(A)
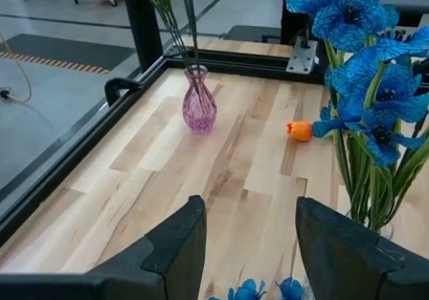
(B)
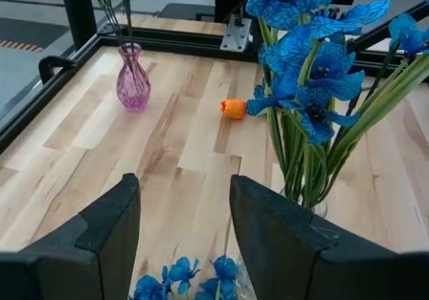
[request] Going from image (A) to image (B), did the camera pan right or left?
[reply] Right
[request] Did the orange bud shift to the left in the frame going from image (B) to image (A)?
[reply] No
